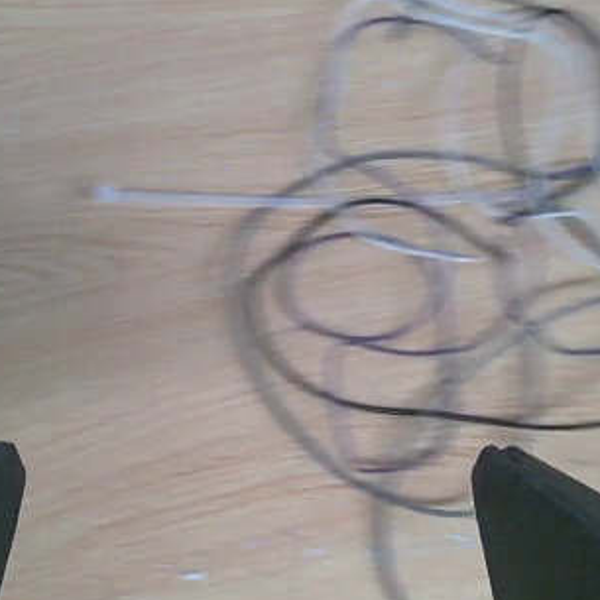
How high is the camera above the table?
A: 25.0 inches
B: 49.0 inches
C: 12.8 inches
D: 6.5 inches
C: 12.8 inches
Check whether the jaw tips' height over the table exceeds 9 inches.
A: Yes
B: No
B: No
